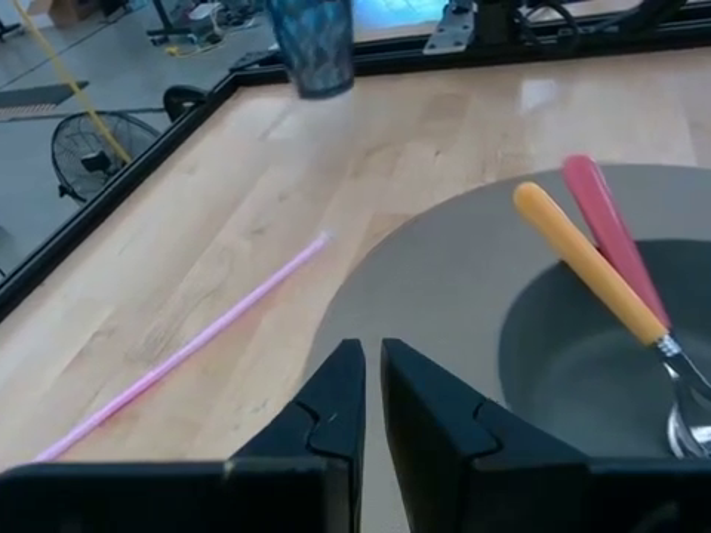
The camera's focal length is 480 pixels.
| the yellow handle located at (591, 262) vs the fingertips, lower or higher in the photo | higher |
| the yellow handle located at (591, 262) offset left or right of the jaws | right 4.7 inches |
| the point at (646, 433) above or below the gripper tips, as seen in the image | below |
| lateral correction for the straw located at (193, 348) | left |
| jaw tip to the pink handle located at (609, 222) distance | 7.4 inches |
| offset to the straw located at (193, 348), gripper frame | left 4.1 inches, down 4.5 inches and forward 8.3 inches |
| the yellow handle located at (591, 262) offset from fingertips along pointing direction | 4.8 inches |
